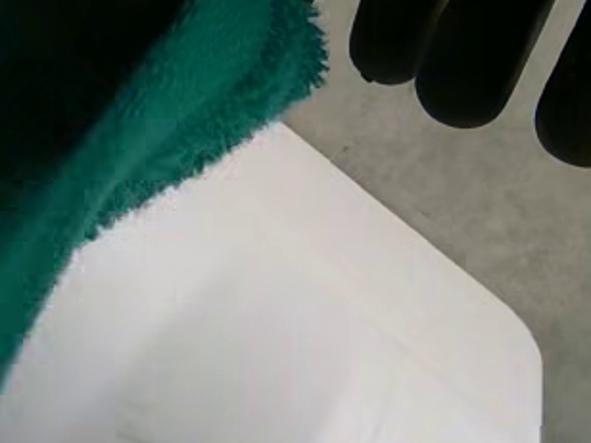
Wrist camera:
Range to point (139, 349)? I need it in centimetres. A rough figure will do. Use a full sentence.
In this image, the depth of point (139, 349) is roughly 40 cm.

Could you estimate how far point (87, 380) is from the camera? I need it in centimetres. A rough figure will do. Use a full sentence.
From the look of it, point (87, 380) is 37 cm from the camera.

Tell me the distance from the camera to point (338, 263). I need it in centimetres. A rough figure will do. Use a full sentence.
From the look of it, point (338, 263) is 58 cm from the camera.

